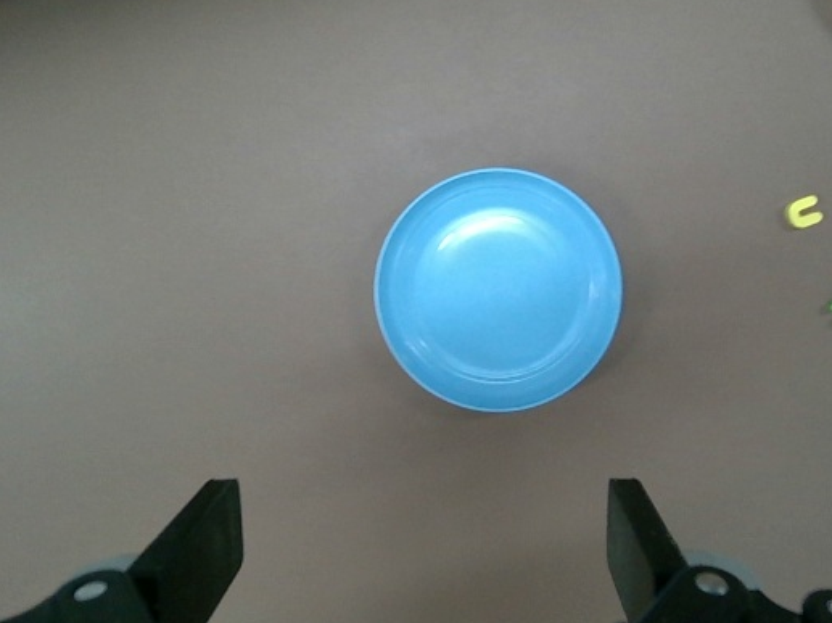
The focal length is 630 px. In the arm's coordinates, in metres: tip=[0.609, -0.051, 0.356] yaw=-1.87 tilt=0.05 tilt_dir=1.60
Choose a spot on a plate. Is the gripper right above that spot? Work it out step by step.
Plate: at (498, 277)
Where the gripper would land: (472, 286)
Error right in the picture ≈ 0.021 m
Error up in the picture ≈ 0.007 m
Picture right, in the arm's axes = (cos(yaw), sin(yaw)) = (cos(-1.87), sin(-1.87)) = (-0.295, -0.956)
Picture up, in the arm's axes = (-sin(yaw), cos(yaw)) = (0.956, -0.295)
Move = error right * picture right + error up * picture up = 0.021 * (-0.295, -0.956) + 0.007 * (0.956, -0.295) = (0.000, -0.022) m
Goal = tip + move = (0.609, -0.051) + (0.000, -0.022) = (0.609, -0.073) m
Distance to move = sqrt(0.000^2 + (-0.022)^2) = 0.022 m
Lined up (within 0.02 m)? 0.022 >= 0.02, so no
